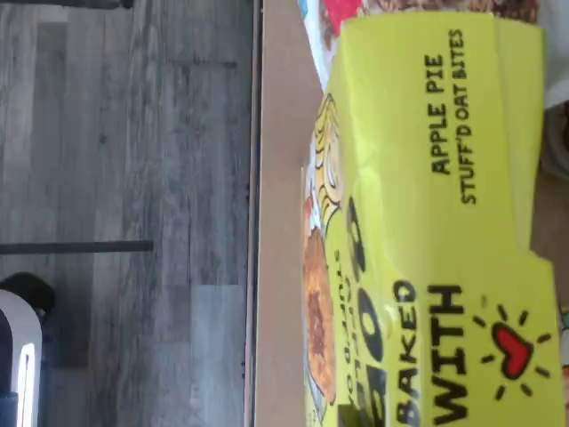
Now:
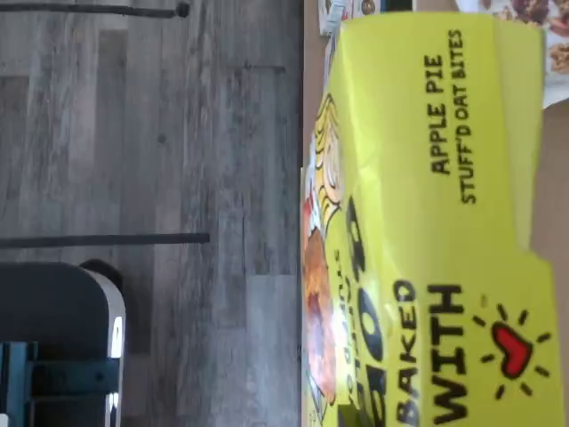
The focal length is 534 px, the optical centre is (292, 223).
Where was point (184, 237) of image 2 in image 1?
[125, 245]
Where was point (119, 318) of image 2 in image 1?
[30, 345]
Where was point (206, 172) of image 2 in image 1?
[150, 175]
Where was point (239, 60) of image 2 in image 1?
[188, 55]
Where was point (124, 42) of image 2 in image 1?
[65, 35]
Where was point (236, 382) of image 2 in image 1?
[178, 398]
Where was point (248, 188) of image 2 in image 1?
[195, 192]
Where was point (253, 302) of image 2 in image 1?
[199, 313]
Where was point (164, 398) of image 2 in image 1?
[102, 414]
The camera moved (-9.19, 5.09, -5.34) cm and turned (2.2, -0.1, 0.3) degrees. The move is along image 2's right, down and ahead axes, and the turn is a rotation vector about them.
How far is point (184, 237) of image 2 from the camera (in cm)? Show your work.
In image 1: (125, 245)
Lens distortion: small
Corrected for the turn = (125, 245) rotated by (-2.2, 0.1, -0.3) degrees = (126, 266)
Shift in x = 126 - 184 = -58 px
Pixels from centre = 126 - 292 = -166 px
Depth = (focal length * move right - pixels from centre * move ahead) / shift = (534 * (-9.19) - (-166) * (-5.34)) / (-58) = (-4907.46 - 886.44) / (-58) = -5793.9 / (-58) = 99.9 cm
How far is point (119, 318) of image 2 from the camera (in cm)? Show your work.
In image 1: (30, 345)
Lens distortion: small
Corrected for the turn = (30, 345) rotated by (-2.2, 0.1, -0.3) degrees = (29, 368)
Shift in x = 29 - 119 = -90 px
Pixels from centre = 29 - 292 = -263 px
Depth = (focal length * move right - pixels from centre * move ahead) / shift = (534 * (-9.19) - (-263) * (-5.34)) / (-90) = (-4907.46 - 1404.42) / (-90) = -6311.88 / (-90) = 70.1 cm
